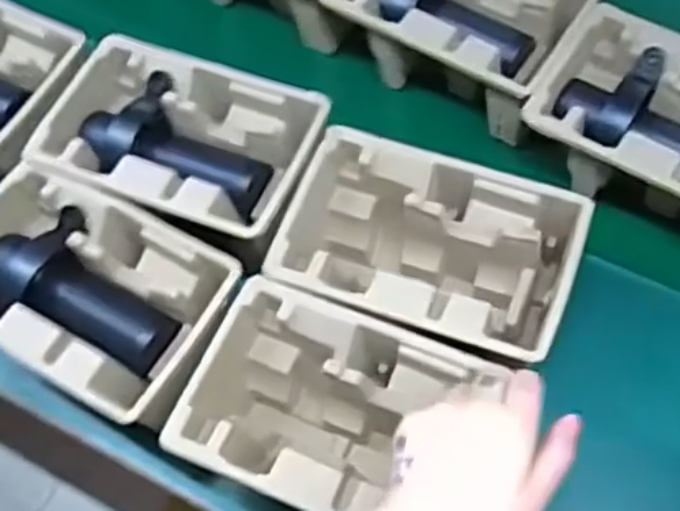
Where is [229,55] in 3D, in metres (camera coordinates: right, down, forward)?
(-0.121, -0.223, 0.927)

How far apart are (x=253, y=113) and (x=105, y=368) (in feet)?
0.84

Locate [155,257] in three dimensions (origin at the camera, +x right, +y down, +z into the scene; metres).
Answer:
(-0.151, 0.002, 0.690)

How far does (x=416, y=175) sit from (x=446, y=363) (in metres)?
0.16

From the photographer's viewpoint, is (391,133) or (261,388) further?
(391,133)

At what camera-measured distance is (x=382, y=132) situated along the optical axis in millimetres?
877

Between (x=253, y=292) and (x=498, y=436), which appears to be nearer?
(x=498, y=436)

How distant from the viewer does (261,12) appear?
0.89m

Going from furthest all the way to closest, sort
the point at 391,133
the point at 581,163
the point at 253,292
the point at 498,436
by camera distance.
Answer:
the point at 391,133
the point at 581,163
the point at 253,292
the point at 498,436

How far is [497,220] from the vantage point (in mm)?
642

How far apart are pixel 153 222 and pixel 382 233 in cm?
19.0

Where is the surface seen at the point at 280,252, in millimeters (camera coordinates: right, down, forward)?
(-45, -3, 638)

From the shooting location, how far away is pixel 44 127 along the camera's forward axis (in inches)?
28.46

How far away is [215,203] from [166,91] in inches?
5.08

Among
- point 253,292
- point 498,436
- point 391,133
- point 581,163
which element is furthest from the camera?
point 391,133

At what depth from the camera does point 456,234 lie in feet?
2.14

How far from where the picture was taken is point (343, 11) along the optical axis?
765mm

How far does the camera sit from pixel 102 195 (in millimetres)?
691

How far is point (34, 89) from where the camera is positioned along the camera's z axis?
0.76 meters

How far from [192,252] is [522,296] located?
26.6 centimetres

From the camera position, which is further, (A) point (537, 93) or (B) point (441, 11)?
(B) point (441, 11)

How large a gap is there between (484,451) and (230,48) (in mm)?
629

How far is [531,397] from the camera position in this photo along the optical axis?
1.496ft
